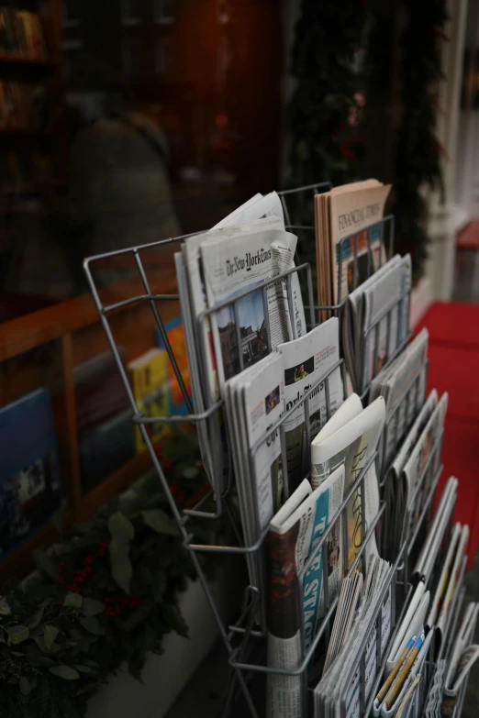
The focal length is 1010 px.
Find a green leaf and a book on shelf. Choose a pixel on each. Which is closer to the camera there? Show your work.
Green leaf: at (120, 564), depth ≈ 146.8 cm
Book on shelf: at (101, 419), depth ≈ 192.2 cm
Depths: 146.8 < 192.2
Closer: green leaf
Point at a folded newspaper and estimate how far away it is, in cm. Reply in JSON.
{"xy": [252, 314], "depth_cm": 109.9}
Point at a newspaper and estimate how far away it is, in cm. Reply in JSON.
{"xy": [355, 457], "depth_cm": 118.2}
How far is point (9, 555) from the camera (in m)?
1.621
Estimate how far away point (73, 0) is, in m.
2.252
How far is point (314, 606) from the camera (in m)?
1.141
